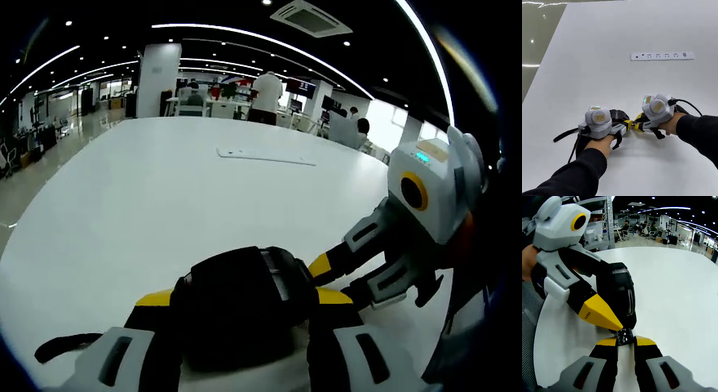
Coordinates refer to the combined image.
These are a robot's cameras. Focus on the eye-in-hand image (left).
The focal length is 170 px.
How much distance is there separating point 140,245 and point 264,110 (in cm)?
268.9

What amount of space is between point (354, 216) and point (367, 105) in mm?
7024

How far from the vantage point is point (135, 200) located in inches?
8.16

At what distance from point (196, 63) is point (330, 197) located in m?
7.14

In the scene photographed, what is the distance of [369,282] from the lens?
0.11 metres

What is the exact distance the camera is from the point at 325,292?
9.2 centimetres

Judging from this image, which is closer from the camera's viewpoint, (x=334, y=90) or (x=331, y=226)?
(x=331, y=226)

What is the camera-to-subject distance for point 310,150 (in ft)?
1.99

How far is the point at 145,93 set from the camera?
11.299 ft

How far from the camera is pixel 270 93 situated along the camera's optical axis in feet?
7.35

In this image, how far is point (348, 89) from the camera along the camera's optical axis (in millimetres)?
4868

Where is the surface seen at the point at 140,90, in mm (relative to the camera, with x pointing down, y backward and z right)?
(-3338, -3324, -3201)

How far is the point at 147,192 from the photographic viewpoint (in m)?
0.23

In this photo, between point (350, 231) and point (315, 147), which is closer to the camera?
point (350, 231)

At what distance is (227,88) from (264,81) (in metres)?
1.56

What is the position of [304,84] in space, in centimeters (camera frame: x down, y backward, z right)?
(-345.7, -383.4, 147.4)

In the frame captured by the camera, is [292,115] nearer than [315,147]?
No

